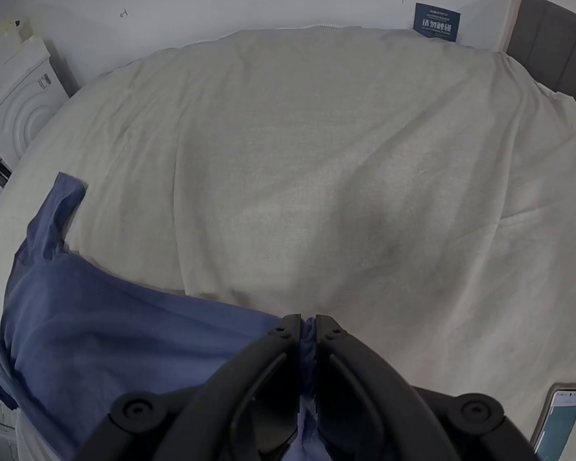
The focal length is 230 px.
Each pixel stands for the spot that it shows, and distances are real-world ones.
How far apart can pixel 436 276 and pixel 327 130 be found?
199 mm

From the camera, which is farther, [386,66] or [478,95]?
[386,66]

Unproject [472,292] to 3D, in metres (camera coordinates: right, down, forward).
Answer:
(0.150, 0.055, 0.147)

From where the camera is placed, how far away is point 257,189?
0.750ft

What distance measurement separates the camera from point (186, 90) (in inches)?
14.98

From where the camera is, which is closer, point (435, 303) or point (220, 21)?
point (435, 303)

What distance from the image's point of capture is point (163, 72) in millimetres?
490

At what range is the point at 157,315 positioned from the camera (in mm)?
184

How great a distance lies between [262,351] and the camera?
75 mm

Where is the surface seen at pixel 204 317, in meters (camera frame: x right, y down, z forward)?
(-0.071, 0.073, 0.182)

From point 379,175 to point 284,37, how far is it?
0.578 metres

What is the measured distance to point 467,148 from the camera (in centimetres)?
21.1

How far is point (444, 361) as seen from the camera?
13.2cm

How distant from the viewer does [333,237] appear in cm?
19.3

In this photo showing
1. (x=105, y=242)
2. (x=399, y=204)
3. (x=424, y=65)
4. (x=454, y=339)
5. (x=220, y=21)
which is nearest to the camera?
(x=454, y=339)

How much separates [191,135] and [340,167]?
0.211 m

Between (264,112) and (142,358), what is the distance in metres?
0.320

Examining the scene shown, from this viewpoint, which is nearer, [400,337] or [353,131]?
[400,337]

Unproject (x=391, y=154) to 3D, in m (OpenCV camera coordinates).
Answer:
(0.110, -0.081, 0.223)

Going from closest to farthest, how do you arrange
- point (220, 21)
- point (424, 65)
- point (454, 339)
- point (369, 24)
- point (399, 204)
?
point (454, 339) → point (399, 204) → point (424, 65) → point (369, 24) → point (220, 21)

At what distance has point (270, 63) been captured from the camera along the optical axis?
38.9 cm

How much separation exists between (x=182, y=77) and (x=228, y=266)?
1.606 feet

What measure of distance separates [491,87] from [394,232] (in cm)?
41.8
